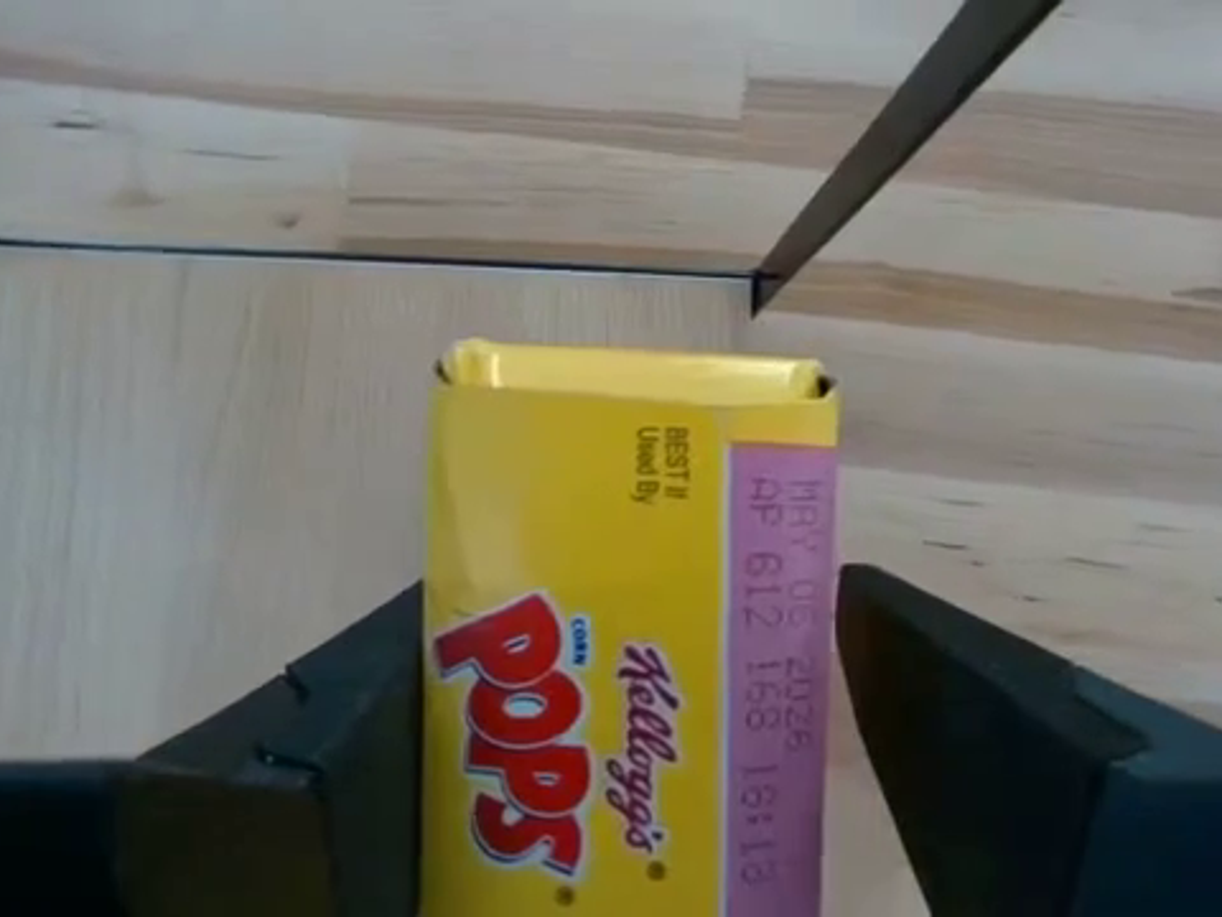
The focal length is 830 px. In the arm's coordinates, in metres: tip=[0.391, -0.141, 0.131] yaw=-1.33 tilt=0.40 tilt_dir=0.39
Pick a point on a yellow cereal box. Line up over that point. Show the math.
Yellow cereal box: at (632, 739)
Spot straight below the gripper: (667, 600)
Error right in the picture ≈ -0.004 m
Error up in the picture ≈ -0.009 m
Picture right, in the arm's axes = (cos(yaw), sin(yaw)) = (cos(-1.33), sin(-1.33)) = (0.238, -0.971)
Picture up, in the arm's axes = (-sin(yaw), cos(yaw)) = (0.971, 0.238)
Move = error right × picture right + error up × picture up = -0.004 × (0.238, -0.971) + (-0.009) × (0.971, 0.238) = (-0.010, 0.002) m
Goal = tip + move = (0.391, -0.141) + (-0.010, 0.002) = (0.381, -0.139) m
Length of the move = √((-0.010)² + 0.002²) = 0.010 m
Lined up before moving (within 0.02 m)? 0.010 < 0.02, so yes
